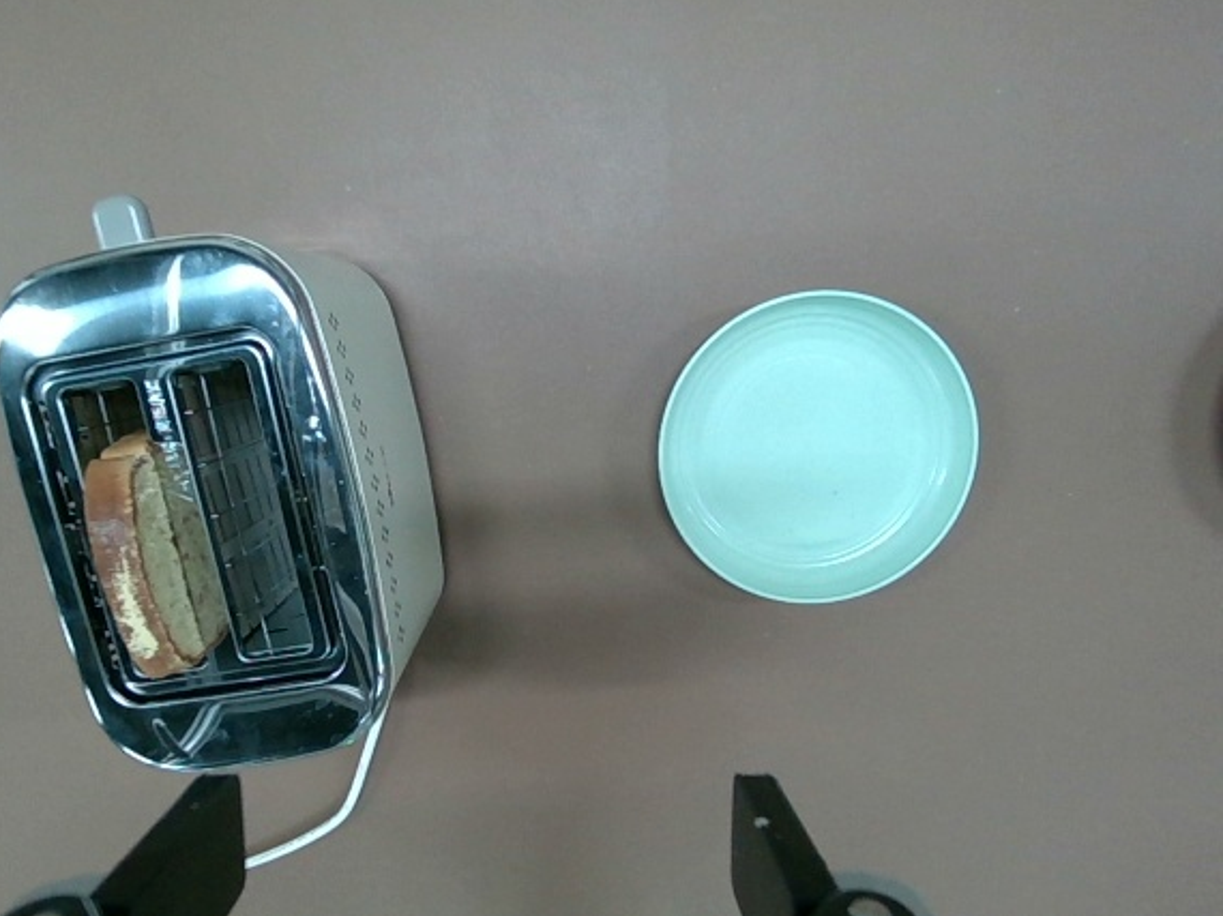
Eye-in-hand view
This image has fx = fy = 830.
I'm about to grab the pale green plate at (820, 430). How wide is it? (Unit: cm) 19.8cm
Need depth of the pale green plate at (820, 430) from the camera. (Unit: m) 0.533m
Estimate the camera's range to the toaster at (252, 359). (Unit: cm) 35.9cm
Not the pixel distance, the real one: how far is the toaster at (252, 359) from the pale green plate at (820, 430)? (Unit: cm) 35.1cm
